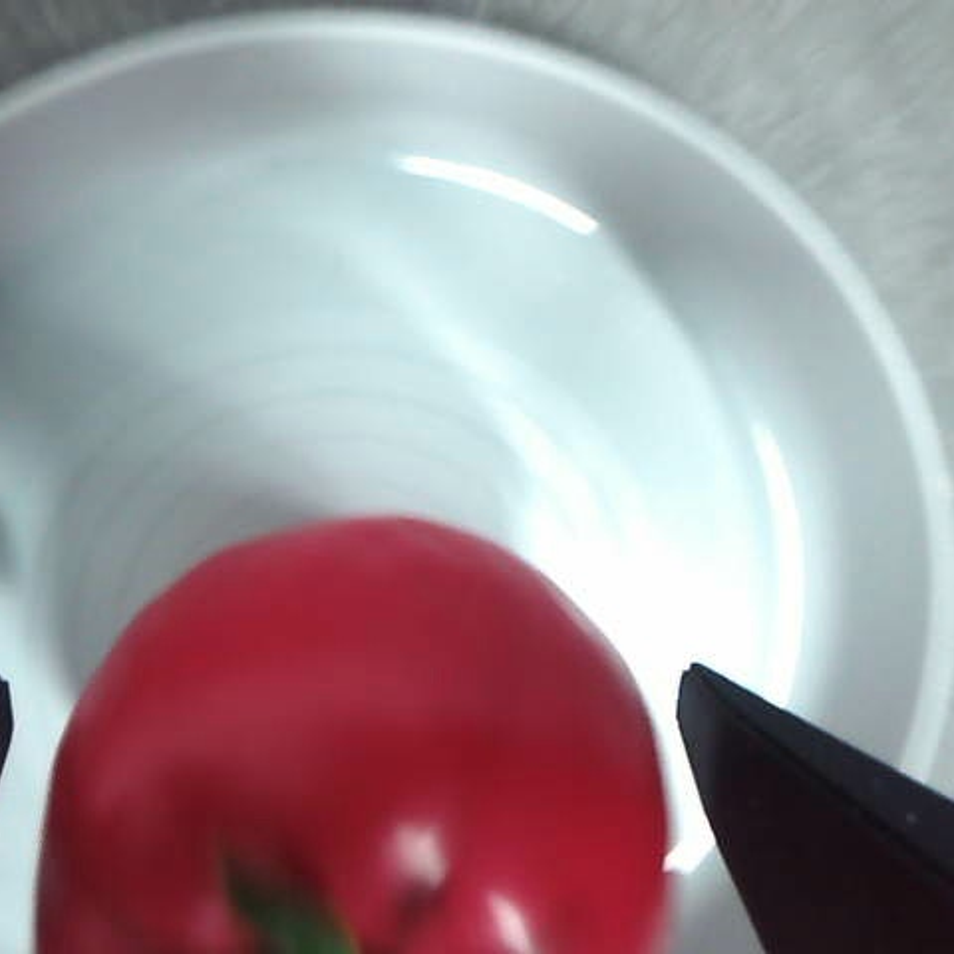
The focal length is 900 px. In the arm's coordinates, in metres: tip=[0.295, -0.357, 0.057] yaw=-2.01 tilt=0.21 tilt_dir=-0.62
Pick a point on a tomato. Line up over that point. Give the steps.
Tomato: pixel (354, 746)
Where the gripper would land: (355, 694)
Error right in the image ≈ -0.001 m
Error up in the image ≈ 0.007 m (measured parallel to the ground, though from here the point appears below the landing spot)
Image right, in the arm's axes = (cos(yaw), sin(yaw)) = (cos(-2.01), sin(-2.01)) = (-0.425, -0.905)
Image up, in the arm's axes = (-sin(yaw), cos(yaw)) = (0.905, -0.425)
Move = error right × image right + error up × image up = -0.001 × (-0.425, -0.905) + 0.007 × (0.905, -0.425) = (0.007, -0.002) m
Goal = tip + move = (0.295, -0.357) + (0.007, -0.002) = (0.302, -0.359) m
Distance to move = √(0.007² + (-0.002)²) = 0.007 m
Already lined up (within 0.02 m)? 0.007 < 0.02, so yes
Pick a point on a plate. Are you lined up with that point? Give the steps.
Plate: pixel (811, 338)
Where the gripper would land: (355, 694)
Error right in the image ≈ 0.068 m
Error up in the image ≈ 0.048 m
Image right, in the arm's axes = (cos(yaw), sin(yaw)) = (cos(-2.01), sin(-2.01)) = (-0.425, -0.905)
Image up, in the arm's axes = (-sin(yaw), cos(yaw)) = (0.905, -0.425)
Move = error right × image right + error up × image up = 0.068 × (-0.425, -0.905) + 0.048 × (0.905, -0.425) = (0.015, -0.082) m
Goal = tip + move = (0.295, -0.357) + (0.015, -0.082) = (0.310, -0.439) m
Distance to move = √(0.015² + (-0.082)²) = 0.083 m
Lined up (within 0.02 m)? 0.083 ≥ 0.02, so no
